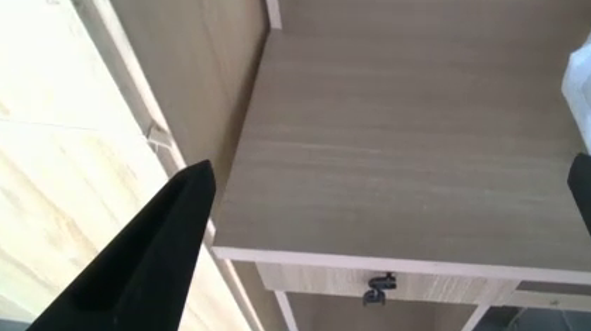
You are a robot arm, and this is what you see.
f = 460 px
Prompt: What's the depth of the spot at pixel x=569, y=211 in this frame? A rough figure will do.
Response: Roughly 45 centimetres.

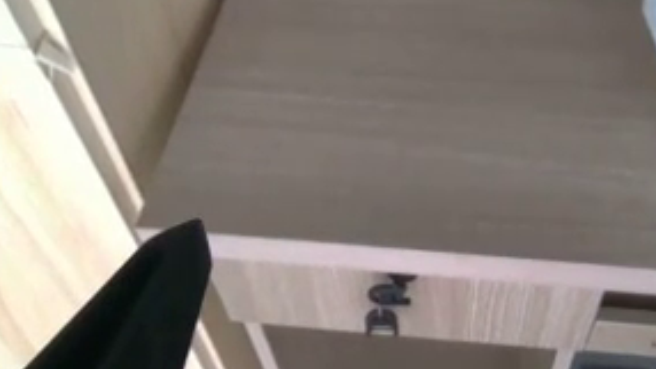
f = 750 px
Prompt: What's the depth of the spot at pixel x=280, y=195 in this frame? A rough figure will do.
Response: Roughly 53 centimetres.

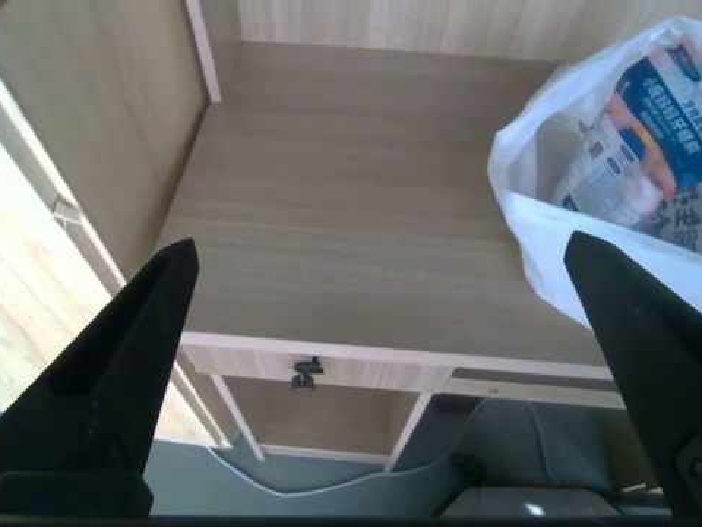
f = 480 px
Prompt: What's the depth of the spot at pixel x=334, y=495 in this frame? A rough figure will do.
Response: Roughly 103 centimetres.

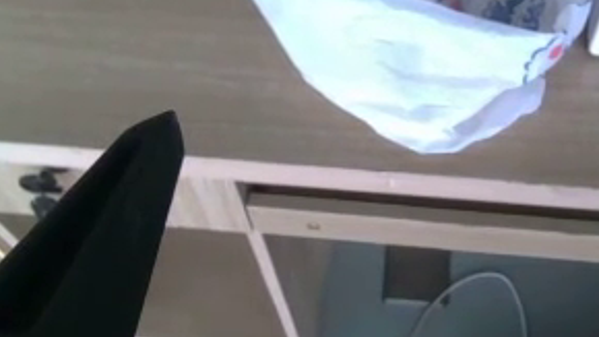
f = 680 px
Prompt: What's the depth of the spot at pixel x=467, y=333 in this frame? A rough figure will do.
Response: Roughly 112 centimetres.

